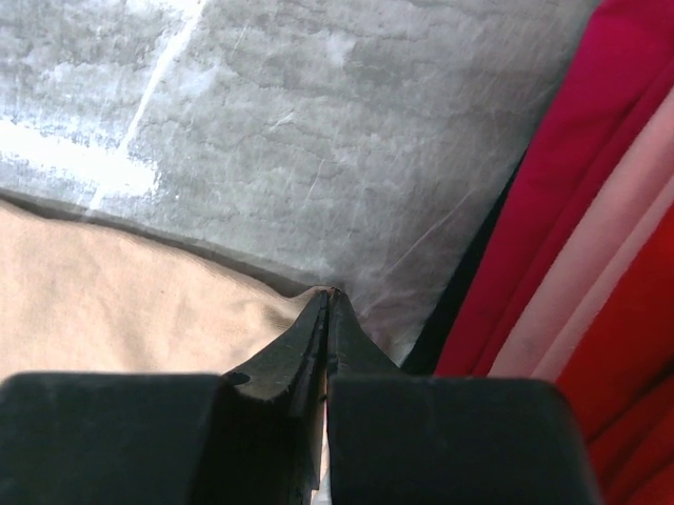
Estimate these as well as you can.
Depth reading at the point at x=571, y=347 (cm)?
9.5
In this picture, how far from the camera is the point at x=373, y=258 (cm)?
14.5
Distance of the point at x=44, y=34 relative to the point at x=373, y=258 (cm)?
11.2
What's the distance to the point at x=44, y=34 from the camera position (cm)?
10.5
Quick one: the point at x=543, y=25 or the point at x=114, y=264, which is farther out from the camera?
point at x=114, y=264
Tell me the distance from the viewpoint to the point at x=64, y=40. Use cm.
10.6
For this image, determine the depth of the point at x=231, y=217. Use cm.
13.3
